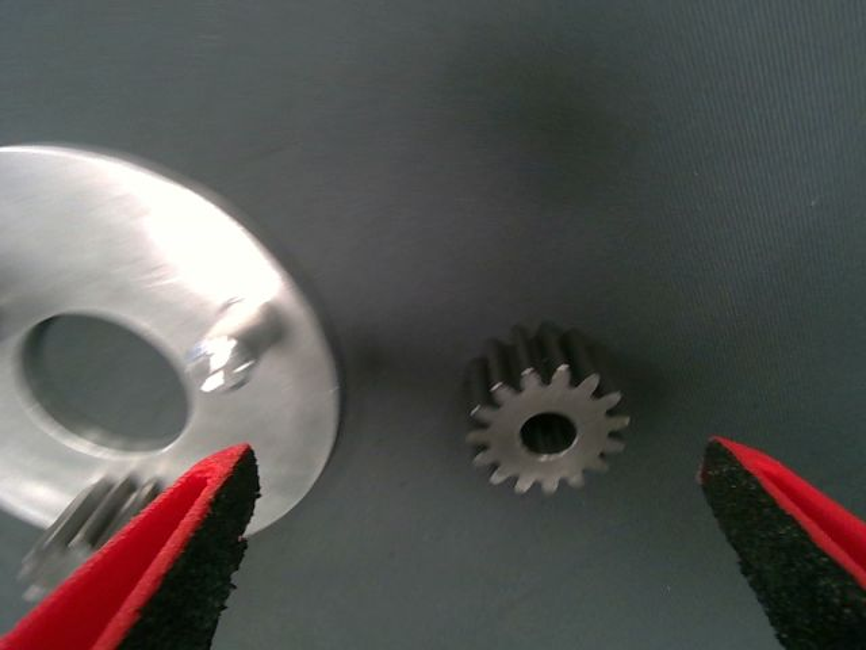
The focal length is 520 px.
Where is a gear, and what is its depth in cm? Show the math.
Position in the image: (545, 432)
Edges: (548, 324), (548, 492)
Span in the image = 492 - 324 = 168 px
Real span ≈ 5.1 cm
Depth = focal length · real span / span in the image = 520 · 5.1 / 168 = 15.8 cm
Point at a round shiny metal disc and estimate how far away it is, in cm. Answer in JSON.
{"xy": [106, 240], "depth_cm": 13.9}
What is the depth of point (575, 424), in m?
0.148
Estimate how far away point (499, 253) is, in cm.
14.7
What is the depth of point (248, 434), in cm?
16.8
